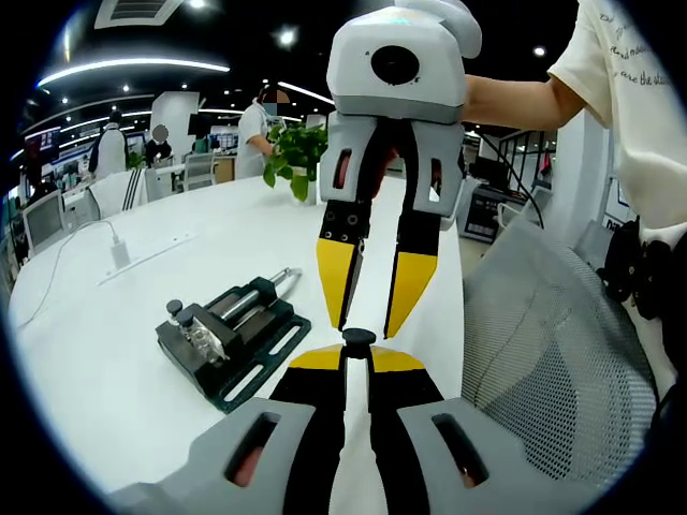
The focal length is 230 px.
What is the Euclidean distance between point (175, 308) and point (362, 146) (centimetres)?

21.2

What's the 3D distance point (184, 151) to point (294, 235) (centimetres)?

532.7

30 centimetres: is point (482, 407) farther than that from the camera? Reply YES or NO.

NO

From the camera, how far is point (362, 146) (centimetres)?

12.3

